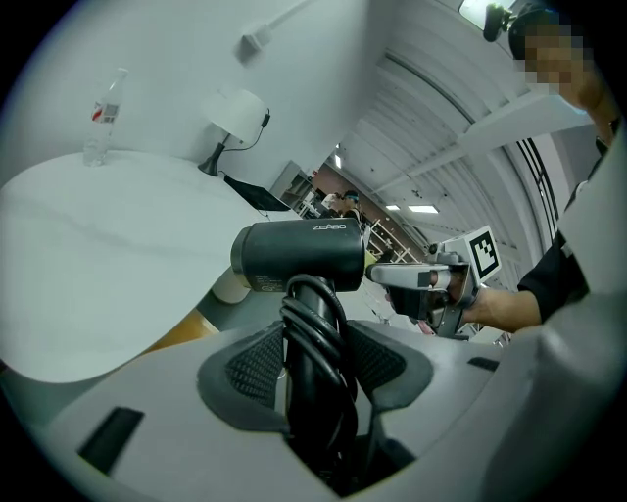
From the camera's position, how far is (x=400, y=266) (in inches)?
6.67

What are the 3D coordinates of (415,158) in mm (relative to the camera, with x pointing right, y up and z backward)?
(1817, 1642, -2070)

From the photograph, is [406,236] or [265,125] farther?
[406,236]

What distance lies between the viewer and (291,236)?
0.129 metres

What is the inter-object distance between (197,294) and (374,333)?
0.759 feet

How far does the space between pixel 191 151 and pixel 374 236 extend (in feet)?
16.203

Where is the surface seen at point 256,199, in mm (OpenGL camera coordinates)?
(-263, 234, -633)

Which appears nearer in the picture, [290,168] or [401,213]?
[290,168]

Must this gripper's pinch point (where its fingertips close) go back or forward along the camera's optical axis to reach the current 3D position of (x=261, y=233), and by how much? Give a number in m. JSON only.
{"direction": "forward", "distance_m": 0.022}

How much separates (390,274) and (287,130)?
1.185m

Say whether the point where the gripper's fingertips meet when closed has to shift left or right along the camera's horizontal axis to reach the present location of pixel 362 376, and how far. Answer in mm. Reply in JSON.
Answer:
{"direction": "right", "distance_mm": 26}

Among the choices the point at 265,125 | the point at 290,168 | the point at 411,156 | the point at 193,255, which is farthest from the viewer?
the point at 411,156

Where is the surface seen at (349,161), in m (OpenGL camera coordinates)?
(1.114, 2.799, -4.159)

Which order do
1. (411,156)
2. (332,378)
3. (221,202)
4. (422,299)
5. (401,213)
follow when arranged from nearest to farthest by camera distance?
(332,378) → (422,299) → (221,202) → (411,156) → (401,213)

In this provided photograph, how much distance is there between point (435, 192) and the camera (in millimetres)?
2447

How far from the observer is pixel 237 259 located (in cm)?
12.9

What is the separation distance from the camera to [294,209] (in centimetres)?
216.2

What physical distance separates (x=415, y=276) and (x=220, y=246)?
351mm

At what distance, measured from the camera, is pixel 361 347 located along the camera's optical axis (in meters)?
0.085

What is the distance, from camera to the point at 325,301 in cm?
11.1

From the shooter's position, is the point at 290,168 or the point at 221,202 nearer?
the point at 221,202

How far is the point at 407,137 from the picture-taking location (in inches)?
71.04

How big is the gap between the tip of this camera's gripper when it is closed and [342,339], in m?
0.022

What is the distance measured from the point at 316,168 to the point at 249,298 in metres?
1.925

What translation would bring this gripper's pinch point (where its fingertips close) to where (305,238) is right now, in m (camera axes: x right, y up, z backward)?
(-0.015, 0.064, -0.017)

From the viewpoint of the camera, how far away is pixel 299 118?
34.19 inches

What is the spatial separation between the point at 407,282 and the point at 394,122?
2775 mm
